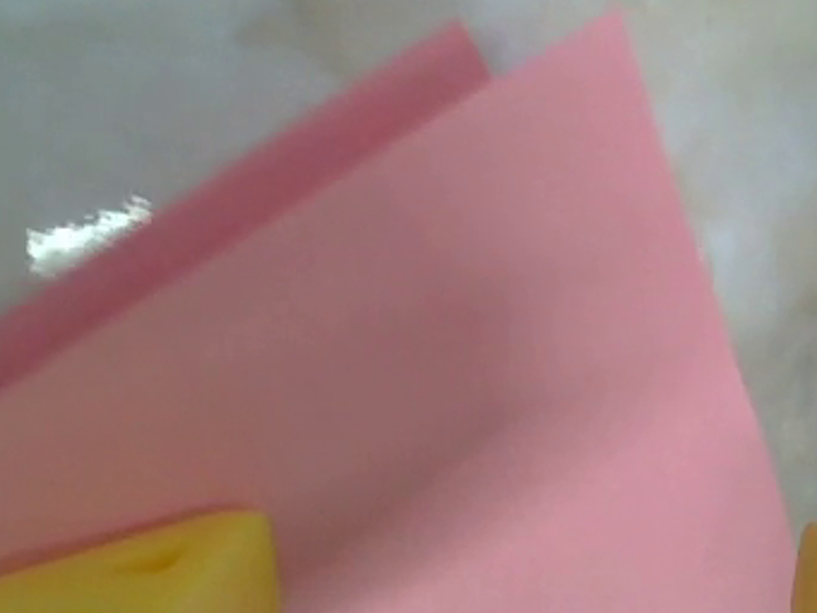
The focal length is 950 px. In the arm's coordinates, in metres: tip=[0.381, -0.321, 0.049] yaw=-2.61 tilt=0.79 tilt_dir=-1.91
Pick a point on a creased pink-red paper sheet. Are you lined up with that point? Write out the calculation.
Creased pink-red paper sheet: at (426, 340)
Where the gripper would land if lowered vertically: (386, 493)
Error right in the picture ≈ 0.005 m
Error up in the picture ≈ 0.019 m
Picture right, in the arm's axes = (cos(yaw), sin(yaw)) = (cos(-2.61), sin(-2.61)) = (-0.862, -0.507)
Picture up, in the arm's axes = (-sin(yaw), cos(yaw)) = (0.507, -0.862)
Move = error right × picture right + error up × picture up = 0.005 × (-0.862, -0.507) + 0.019 × (0.507, -0.862) = (0.005, -0.019) m
Target = tip + move = (0.381, -0.321) + (0.005, -0.019) = (0.386, -0.340) m
Length of the move = √(0.005² + (-0.019)²) = 0.01965 m
Lined up (within 0.02 m)? 0.01965 < 0.02, so yes
